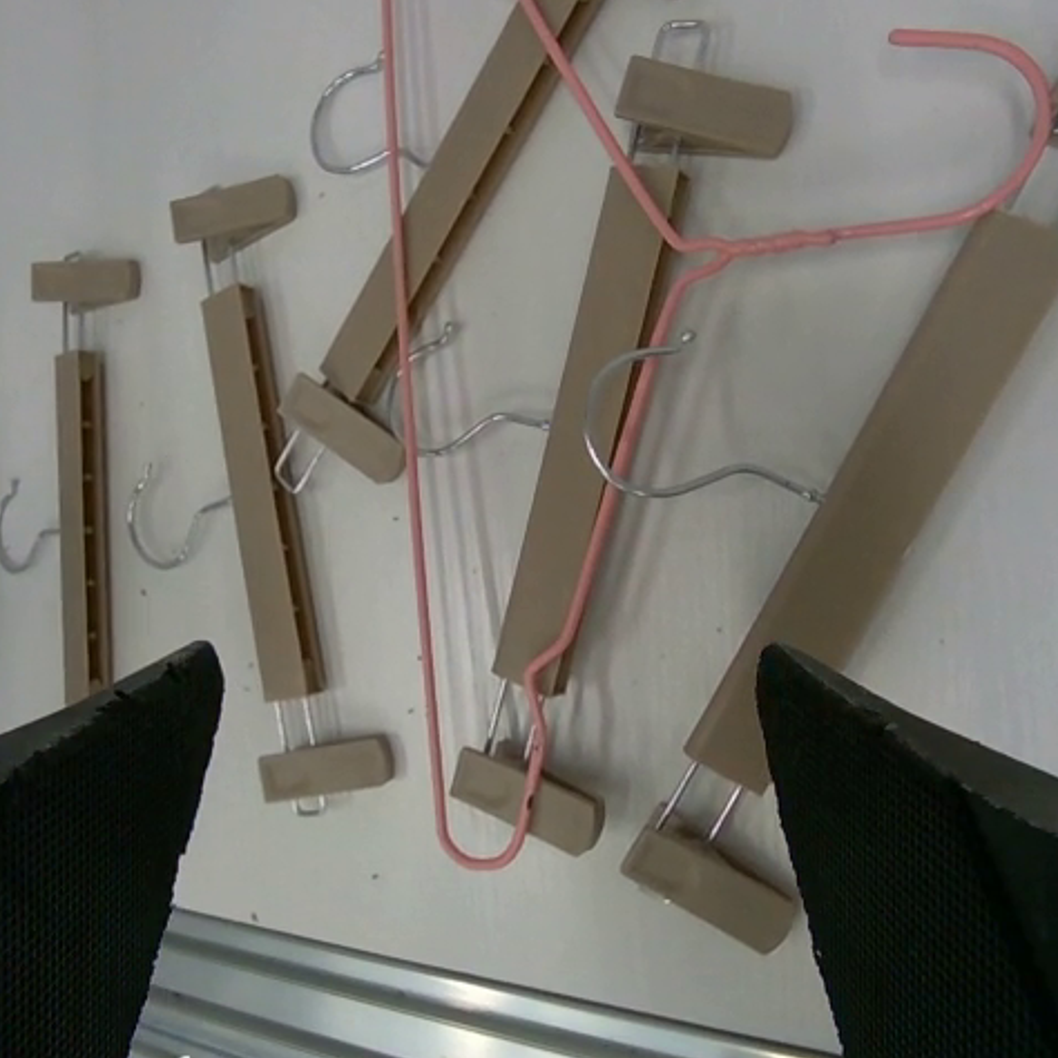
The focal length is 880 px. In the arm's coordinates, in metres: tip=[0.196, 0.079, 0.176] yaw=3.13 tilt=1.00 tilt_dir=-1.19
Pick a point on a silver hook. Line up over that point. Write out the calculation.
Silver hook: at (632, 360)
Going straight down, the gripper lands at: (741, 606)
Error right in the picture ≈ -0.028 m
Error up in the picture ≈ 0.081 m
Picture right, in the arm's axes = (cos(yaw), sin(yaw)) = (cos(3.13), sin(3.13)) = (-1.000, 0.012)
Picture up, in the arm's axes = (-sin(yaw), cos(yaw)) = (-0.012, -1.000)
Move = error right × picture right + error up × picture up = -0.028 × (-1.000, 0.012) + 0.081 × (-0.012, -1.000) = (0.027, -0.081) m
Goal = tip + move = (0.196, 0.079) + (0.027, -0.081) = (0.223, -0.002) m
Distance to move = √(0.027² + (-0.081)²) = 0.085 m
Already lined up (within 0.02 m)? 0.085 ≥ 0.02, so no
